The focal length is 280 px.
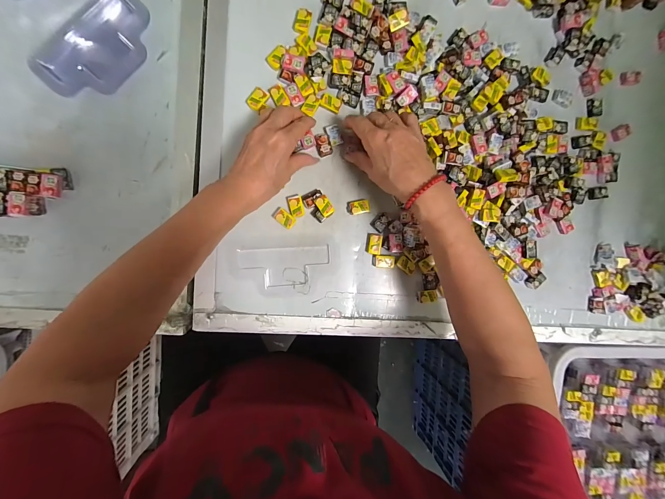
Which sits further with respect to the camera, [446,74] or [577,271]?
[577,271]

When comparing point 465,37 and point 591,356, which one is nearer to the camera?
point 465,37

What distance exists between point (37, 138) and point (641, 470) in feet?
3.773

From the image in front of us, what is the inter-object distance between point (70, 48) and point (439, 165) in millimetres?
463

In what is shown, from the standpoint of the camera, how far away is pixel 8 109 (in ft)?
1.096

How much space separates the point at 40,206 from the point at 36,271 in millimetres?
79

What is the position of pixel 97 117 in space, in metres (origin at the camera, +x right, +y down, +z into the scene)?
(-0.285, -0.160, 0.341)

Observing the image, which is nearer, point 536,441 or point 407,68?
point 536,441

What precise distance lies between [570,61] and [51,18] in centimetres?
67.8

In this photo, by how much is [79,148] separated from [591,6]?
71.5 centimetres

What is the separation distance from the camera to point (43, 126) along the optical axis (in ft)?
1.104

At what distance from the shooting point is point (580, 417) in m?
0.518

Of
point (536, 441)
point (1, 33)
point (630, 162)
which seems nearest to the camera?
point (536, 441)

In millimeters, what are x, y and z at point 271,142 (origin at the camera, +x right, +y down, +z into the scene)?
(-63, -110, 289)

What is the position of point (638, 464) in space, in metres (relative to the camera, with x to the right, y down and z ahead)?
(0.605, 0.424, 0.556)

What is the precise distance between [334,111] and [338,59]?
63 mm

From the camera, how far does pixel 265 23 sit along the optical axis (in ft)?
1.157

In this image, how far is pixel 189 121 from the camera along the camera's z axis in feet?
1.158

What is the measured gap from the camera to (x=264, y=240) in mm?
364

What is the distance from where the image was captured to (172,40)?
0.344 m

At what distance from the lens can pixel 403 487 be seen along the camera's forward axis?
214 mm

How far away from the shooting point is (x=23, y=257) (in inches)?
13.42

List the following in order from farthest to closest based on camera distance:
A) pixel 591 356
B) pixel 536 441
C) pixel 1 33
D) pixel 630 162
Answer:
pixel 591 356
pixel 630 162
pixel 1 33
pixel 536 441
